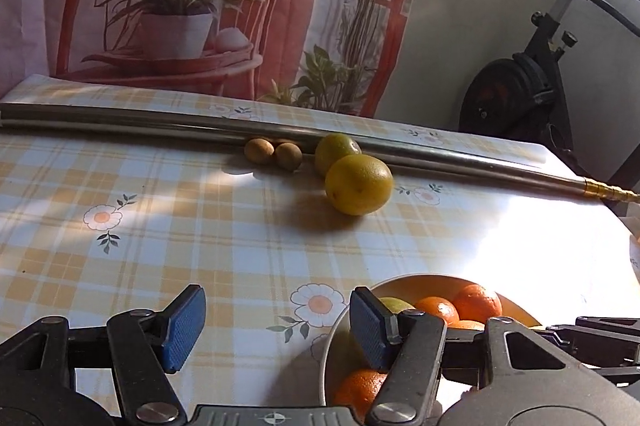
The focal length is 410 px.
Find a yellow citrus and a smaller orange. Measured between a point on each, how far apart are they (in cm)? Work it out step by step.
Yellow citrus: at (359, 182), depth ≈ 33.1 cm
Smaller orange: at (359, 389), depth ≈ 18.6 cm
Difference in the image plane ≈ 11.4 cm
Depth difference = 33.1 - 18.6 = 14.5 cm
Straight-line distance = √(difference in the image plane² + depth difference²) = √(11.4² + 14.5²) = 18.4 cm
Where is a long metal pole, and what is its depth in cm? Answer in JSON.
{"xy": [14, 117], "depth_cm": 36.1}
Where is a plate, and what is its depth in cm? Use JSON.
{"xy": [341, 355], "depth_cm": 21.4}
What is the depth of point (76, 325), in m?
0.217
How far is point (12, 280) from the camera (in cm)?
22.8
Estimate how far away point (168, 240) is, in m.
0.293
